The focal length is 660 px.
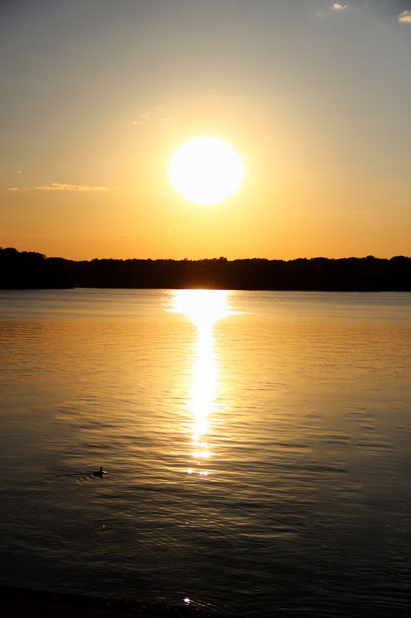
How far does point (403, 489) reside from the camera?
1466 centimetres

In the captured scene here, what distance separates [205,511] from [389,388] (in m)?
20.1

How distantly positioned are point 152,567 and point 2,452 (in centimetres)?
847

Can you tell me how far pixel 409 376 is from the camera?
35.7 meters

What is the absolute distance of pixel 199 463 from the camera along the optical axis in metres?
16.9

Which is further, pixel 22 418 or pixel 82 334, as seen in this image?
pixel 82 334

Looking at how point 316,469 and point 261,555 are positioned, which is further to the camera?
point 316,469

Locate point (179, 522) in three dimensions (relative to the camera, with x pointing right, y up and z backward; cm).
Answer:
(-48, -402, -1241)

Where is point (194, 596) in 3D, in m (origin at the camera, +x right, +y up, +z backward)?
(-0.15, -4.08, -9.38)

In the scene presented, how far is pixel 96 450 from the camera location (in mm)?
17969

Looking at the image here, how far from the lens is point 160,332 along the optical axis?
73812 millimetres

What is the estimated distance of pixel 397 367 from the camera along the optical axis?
3978 centimetres

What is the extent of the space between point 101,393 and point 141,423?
269 inches

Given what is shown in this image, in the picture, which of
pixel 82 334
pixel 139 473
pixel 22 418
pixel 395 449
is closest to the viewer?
pixel 139 473

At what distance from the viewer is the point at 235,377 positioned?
34.5m

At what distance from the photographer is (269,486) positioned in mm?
14781

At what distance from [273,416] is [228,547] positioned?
12.6 metres

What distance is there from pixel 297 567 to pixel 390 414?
1490 cm

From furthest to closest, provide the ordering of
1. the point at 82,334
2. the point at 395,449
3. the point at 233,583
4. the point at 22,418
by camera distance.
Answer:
the point at 82,334 > the point at 22,418 > the point at 395,449 > the point at 233,583

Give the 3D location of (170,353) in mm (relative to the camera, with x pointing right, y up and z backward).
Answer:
(-2560, -3228, -47531)

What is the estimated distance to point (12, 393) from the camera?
27.7 meters

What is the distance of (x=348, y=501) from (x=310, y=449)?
4844mm

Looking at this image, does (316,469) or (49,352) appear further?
(49,352)
